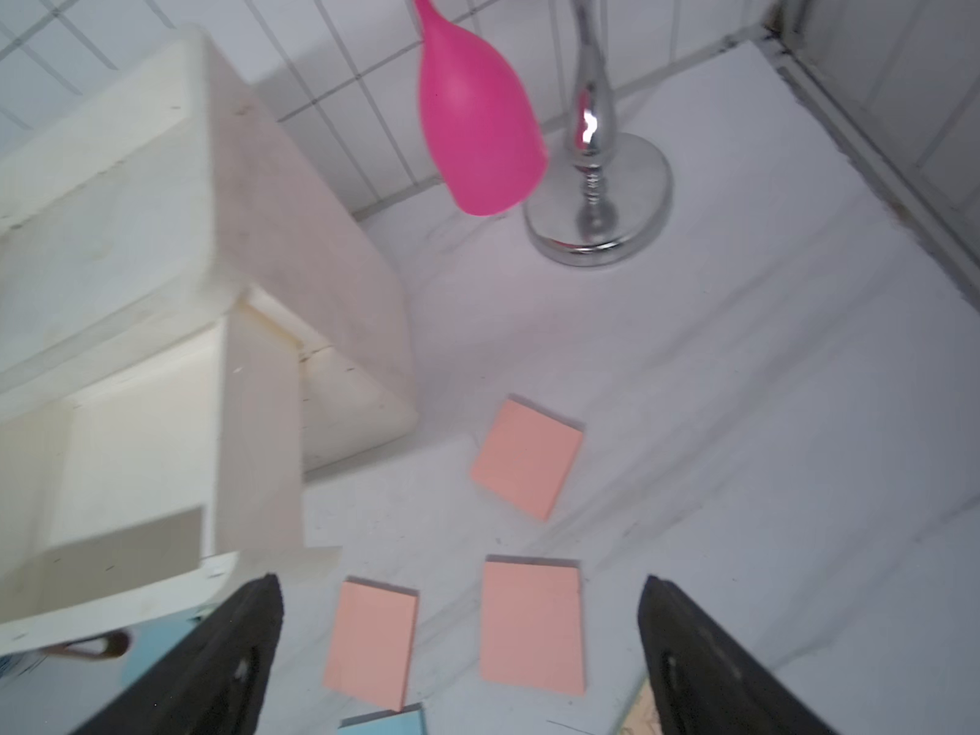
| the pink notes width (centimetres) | 7.9 |
